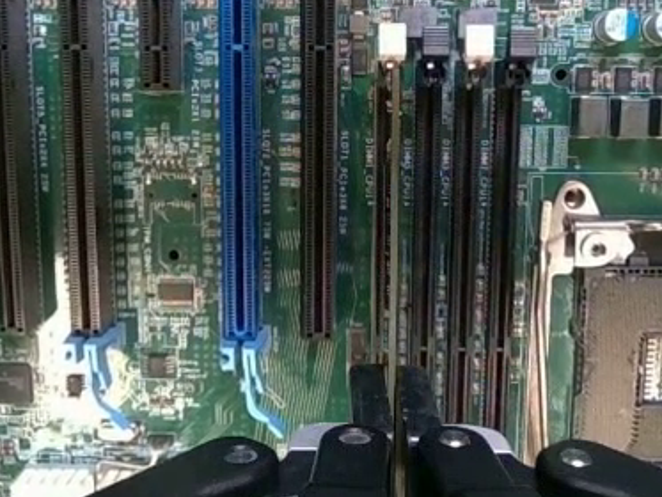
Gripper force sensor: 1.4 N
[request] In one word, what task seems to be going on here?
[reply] Assembly
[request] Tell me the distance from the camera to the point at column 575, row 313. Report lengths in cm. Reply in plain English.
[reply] From the viewpoint of this photo, the point at column 575, row 313 is 18.9 cm away.
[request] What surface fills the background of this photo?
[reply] It is a green circuit board with slots and small electronic parts on it.
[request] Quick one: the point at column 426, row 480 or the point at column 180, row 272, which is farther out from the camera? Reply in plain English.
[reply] For the point at column 180, row 272 versus the point at column 426, row 480, the deeper object is the point at column 180, row 272.
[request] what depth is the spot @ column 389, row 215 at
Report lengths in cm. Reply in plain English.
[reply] The spot @ column 389, row 215 appears at a camera distance of 18.3 cm.
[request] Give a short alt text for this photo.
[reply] Gripper over memory slots on a computer board
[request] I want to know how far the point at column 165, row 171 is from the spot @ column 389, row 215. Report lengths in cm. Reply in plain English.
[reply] In the real scene, the point at column 165, row 171 and the spot @ column 389, row 215 are separated by 6.0 cm, point to point.
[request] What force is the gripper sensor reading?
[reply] The gripper force sensor reads 1.4 N.
